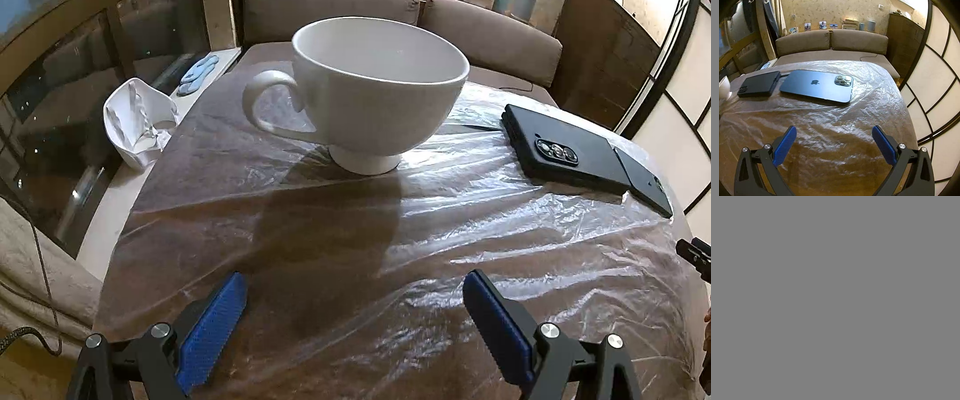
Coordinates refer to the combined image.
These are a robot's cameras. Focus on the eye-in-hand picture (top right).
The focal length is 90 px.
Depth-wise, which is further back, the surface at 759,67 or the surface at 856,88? The surface at 759,67.
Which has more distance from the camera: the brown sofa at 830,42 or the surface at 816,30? The brown sofa at 830,42.
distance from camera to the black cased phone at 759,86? 16.3 centimeters.
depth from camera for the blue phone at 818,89 16.4 centimeters.
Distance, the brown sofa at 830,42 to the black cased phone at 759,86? 143.9 centimeters.
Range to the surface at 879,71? 21.2 centimeters.
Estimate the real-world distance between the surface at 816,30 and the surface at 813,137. 152.9 centimeters.
